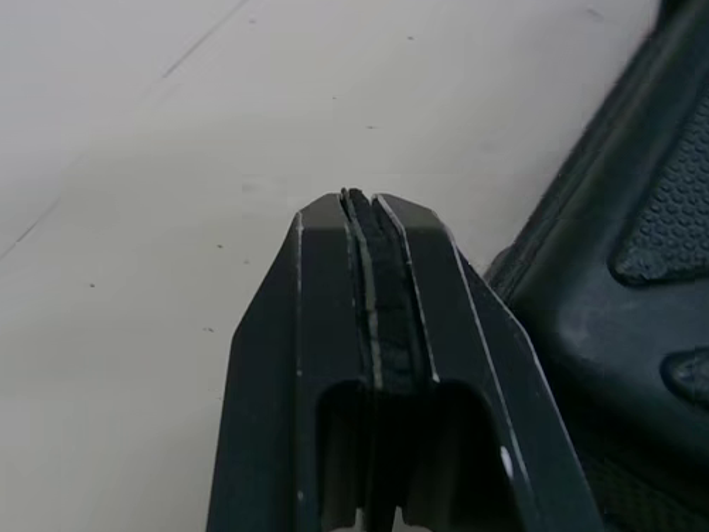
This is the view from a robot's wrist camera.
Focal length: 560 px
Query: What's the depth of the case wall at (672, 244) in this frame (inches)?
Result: 3.1
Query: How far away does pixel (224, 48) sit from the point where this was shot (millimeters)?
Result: 158
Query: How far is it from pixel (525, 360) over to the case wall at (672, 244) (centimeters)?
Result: 3.4
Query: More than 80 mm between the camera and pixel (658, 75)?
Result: Yes
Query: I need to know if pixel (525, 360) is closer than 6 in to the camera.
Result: Yes
